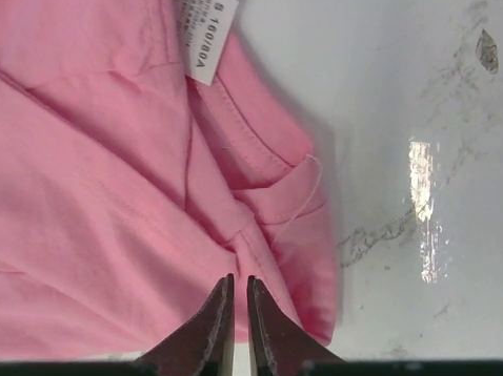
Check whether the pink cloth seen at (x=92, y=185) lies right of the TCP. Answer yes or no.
no

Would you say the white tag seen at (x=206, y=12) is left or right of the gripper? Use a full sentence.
For alignment with the white tag seen at (x=206, y=12), the direction of travel is left.

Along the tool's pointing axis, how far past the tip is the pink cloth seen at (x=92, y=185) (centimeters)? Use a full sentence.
The fingertips would draw even with the pink cloth seen at (x=92, y=185) after a forward move of 4.9 centimeters.

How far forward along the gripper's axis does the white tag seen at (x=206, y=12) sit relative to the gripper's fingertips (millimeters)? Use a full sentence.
The axial distance from the jaws to the white tag seen at (x=206, y=12) is 77 millimeters.

